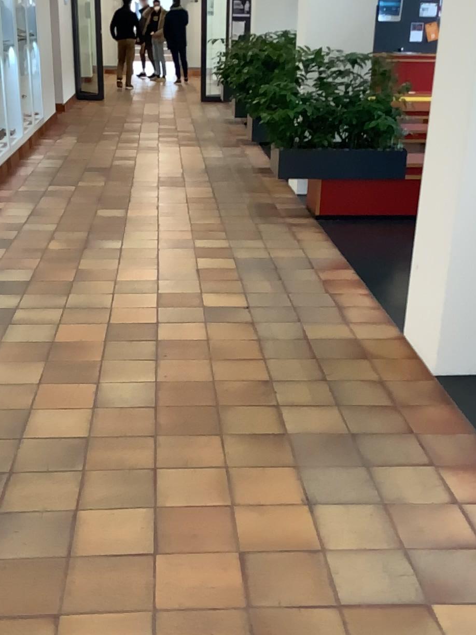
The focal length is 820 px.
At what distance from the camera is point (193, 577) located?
233 cm

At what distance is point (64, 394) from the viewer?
3426mm

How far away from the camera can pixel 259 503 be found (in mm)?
2708

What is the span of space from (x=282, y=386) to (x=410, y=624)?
1.51 m

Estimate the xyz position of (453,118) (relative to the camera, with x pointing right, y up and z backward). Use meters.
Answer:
(0.88, 0.82, -3.43)

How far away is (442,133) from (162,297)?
176cm

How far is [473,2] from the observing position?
324 cm

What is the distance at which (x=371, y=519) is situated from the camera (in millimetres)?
2639

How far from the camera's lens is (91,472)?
9.37 ft

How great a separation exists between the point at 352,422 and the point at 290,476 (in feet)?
1.69

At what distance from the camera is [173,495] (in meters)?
2.74

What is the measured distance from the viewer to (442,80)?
11.4 feet

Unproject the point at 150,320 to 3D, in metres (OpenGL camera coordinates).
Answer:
(-0.45, -0.02, -4.23)

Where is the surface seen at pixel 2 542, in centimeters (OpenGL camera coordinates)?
(-71, -68, -245)

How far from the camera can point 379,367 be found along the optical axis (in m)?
3.81
